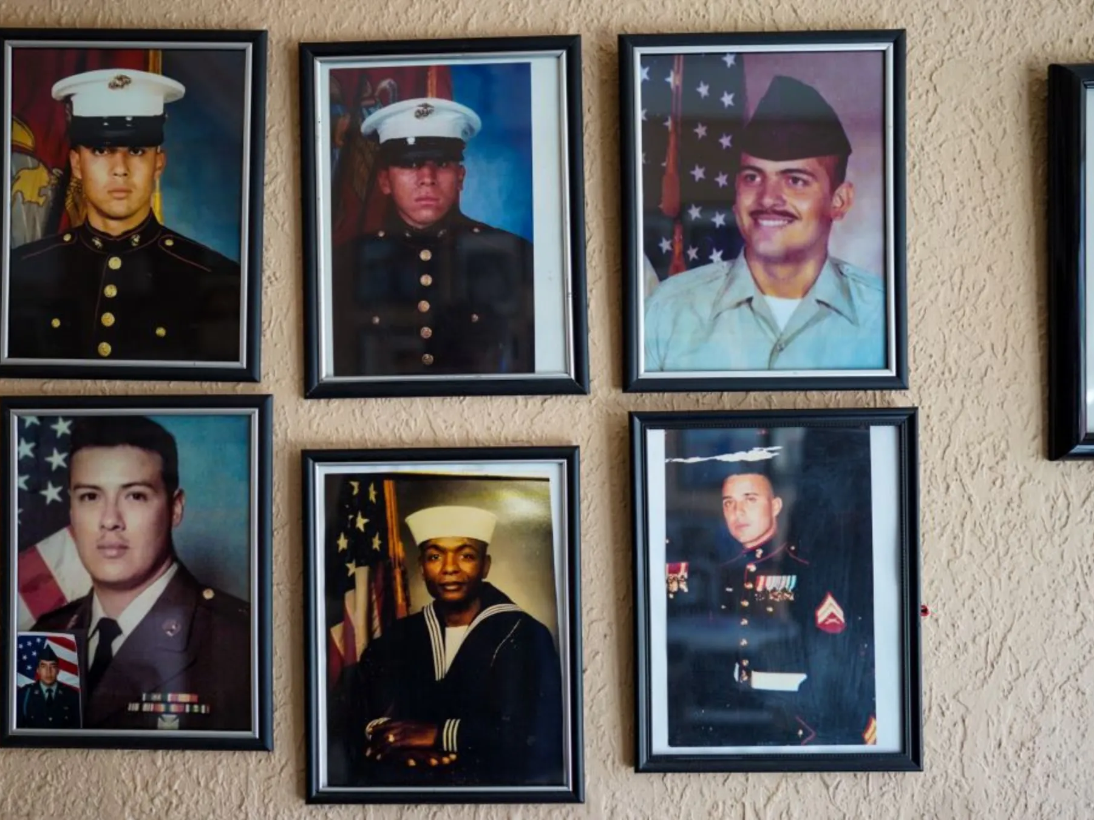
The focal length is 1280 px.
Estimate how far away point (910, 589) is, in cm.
107.8
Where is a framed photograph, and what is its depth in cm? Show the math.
Position in the image: (778, 592)
Endpoints: (773, 411), (781, 769)
Apparent span = sqrt((781 - 773)^2 + (769 - 411)^2) = 358 px
Actual span ≈ 30.4 cm
Depth = focal length * actual span / apparent span = 1280 * 30.4 / 358 = 108.7 cm
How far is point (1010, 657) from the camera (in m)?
1.087
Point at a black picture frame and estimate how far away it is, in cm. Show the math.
Position in the image: (702, 586)
Endpoints: (767, 769), (775, 411)
Apparent span = sqrt((775 - 767)^2 + (769 - 411)^2) = 358 px
Actual span ≈ 30.2 cm
Depth = focal length * actual span / apparent span = 1280 * 30.2 / 358 = 108.0 cm
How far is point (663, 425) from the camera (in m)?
1.084
